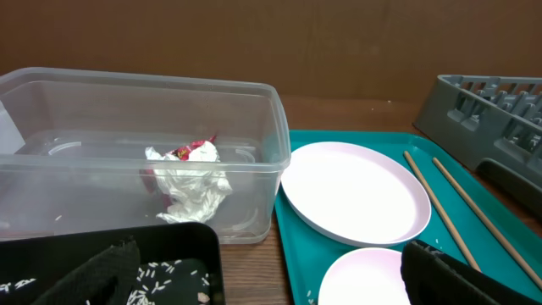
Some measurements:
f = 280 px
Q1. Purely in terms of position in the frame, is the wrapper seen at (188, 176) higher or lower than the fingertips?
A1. Higher

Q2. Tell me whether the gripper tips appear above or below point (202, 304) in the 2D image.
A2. Above

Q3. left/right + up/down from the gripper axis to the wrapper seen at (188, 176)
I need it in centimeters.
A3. Left by 7 cm and down by 4 cm

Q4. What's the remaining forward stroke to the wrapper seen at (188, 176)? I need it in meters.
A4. 0.12 m

